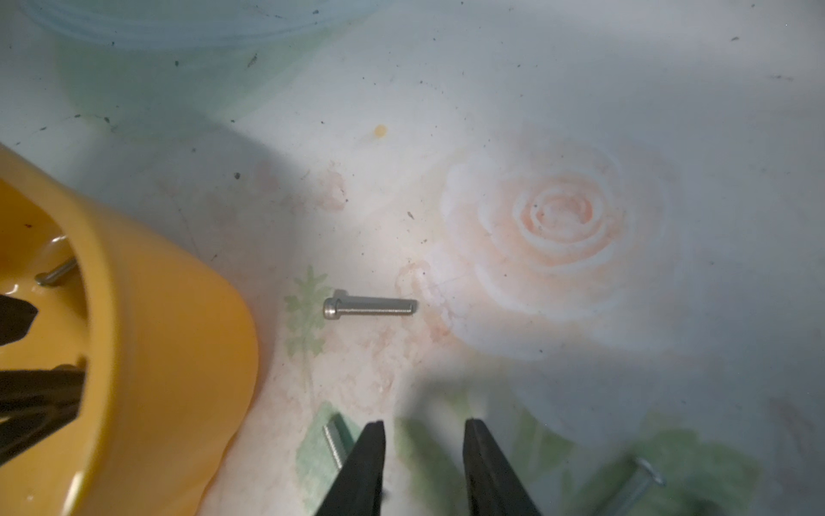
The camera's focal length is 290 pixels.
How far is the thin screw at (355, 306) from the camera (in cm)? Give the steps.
Real span ≈ 4.0 cm
Edges: (322, 309), (416, 303)
Span in pixels = √((416 − 322)² + (309 − 303)²) = 94 px
Distance = focal length × real span ÷ span in pixels = 290 × 4.0 ÷ 94 = 12.3 cm
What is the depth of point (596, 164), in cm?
12.1
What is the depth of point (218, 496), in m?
0.115
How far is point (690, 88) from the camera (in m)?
0.123
